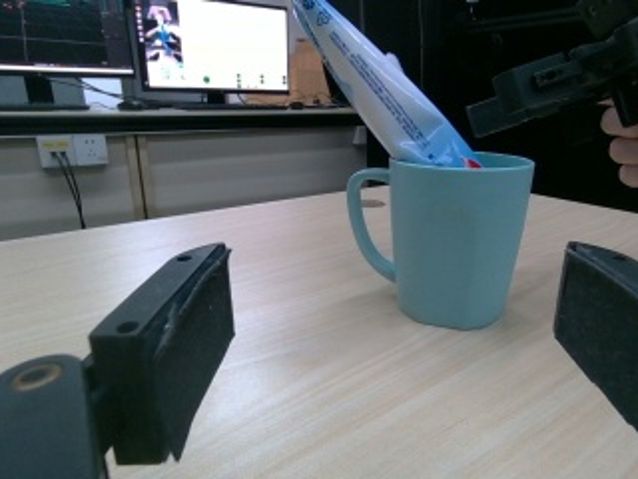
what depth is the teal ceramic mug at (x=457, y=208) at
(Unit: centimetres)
Somewhere near 24.2 centimetres.
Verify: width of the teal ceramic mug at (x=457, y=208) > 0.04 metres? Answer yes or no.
yes
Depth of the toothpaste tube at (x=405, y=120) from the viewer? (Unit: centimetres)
I'd estimate 26.1 centimetres.
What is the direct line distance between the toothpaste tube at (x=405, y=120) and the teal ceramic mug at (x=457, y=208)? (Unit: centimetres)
My estimate is 6.4 centimetres.
